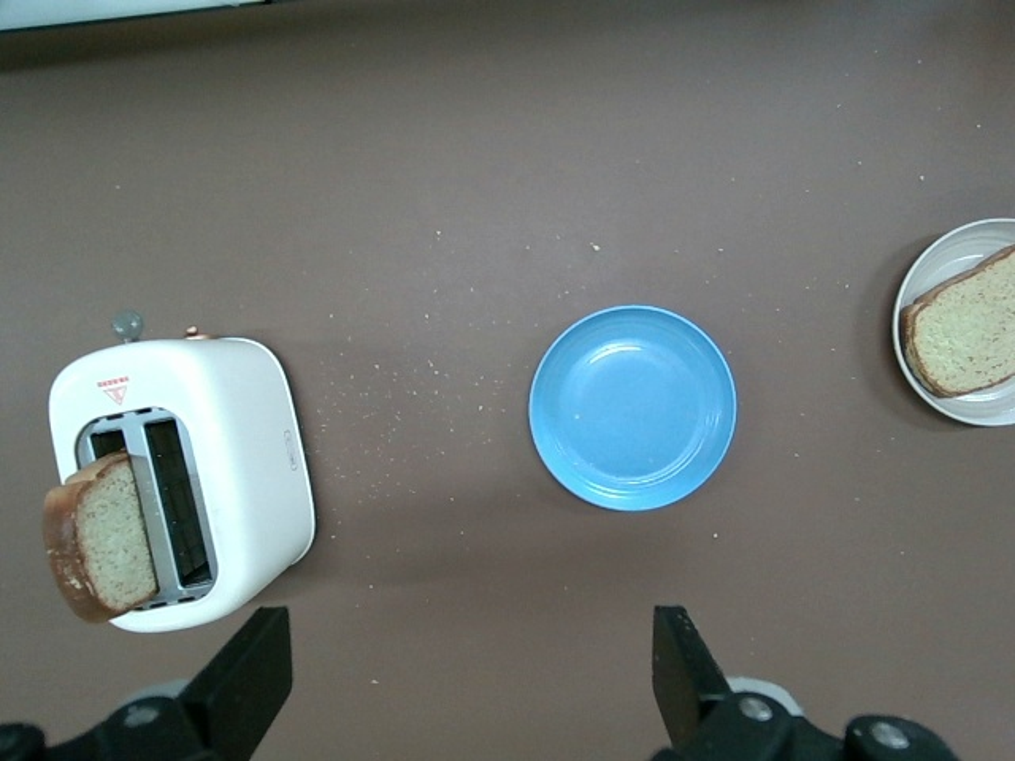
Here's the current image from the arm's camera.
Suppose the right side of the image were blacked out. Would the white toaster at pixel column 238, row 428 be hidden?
No.
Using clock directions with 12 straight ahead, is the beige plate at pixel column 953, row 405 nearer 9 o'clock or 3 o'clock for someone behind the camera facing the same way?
3 o'clock.
